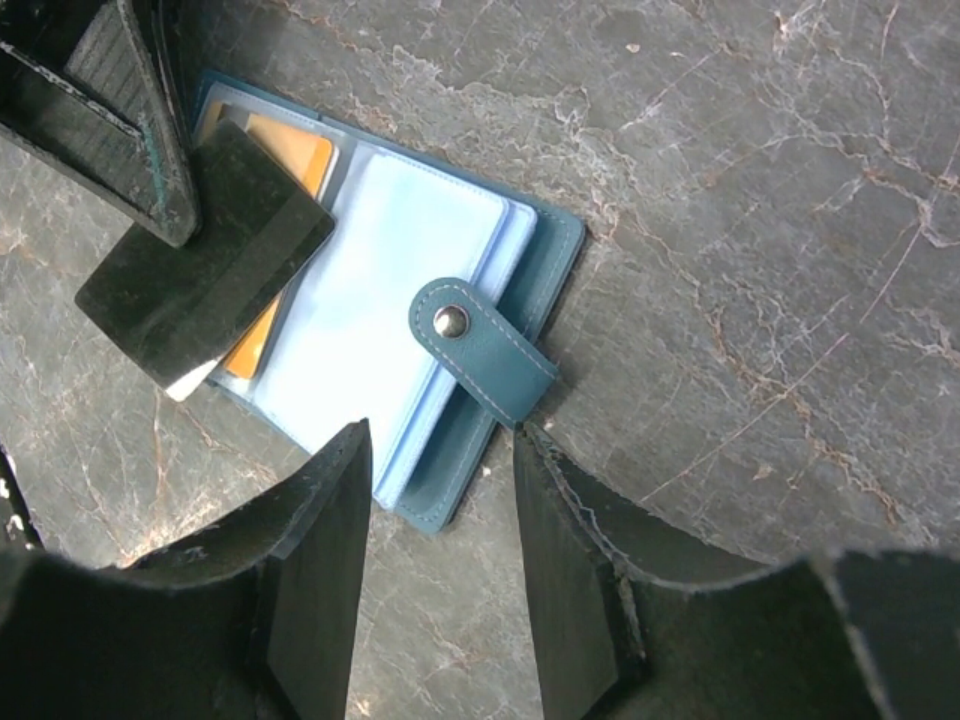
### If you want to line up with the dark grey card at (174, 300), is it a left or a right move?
Confirmed: left.

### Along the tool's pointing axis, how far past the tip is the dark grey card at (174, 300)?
Something like 7.4cm.

